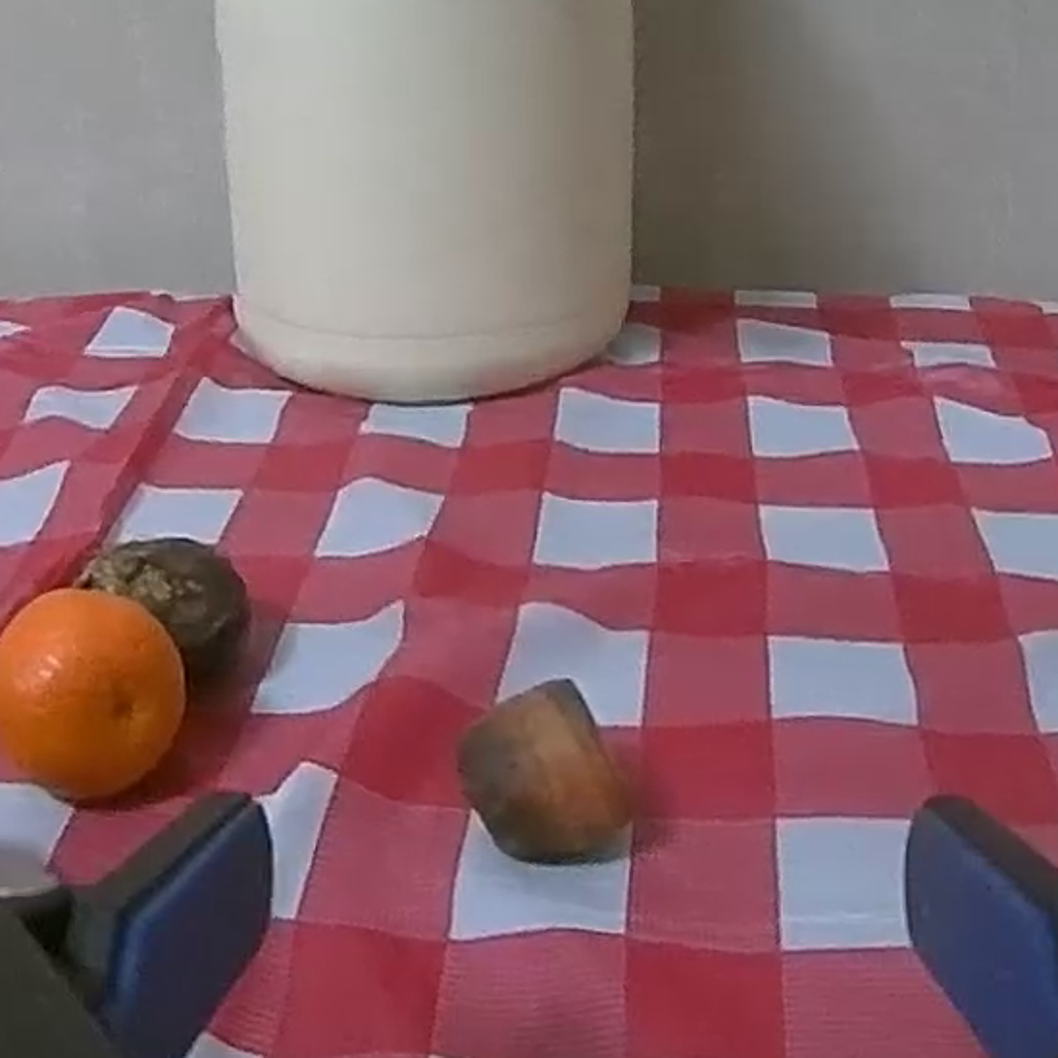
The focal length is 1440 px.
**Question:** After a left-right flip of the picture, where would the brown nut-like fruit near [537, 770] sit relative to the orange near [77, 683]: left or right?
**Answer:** left

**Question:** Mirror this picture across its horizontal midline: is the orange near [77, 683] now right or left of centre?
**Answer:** left

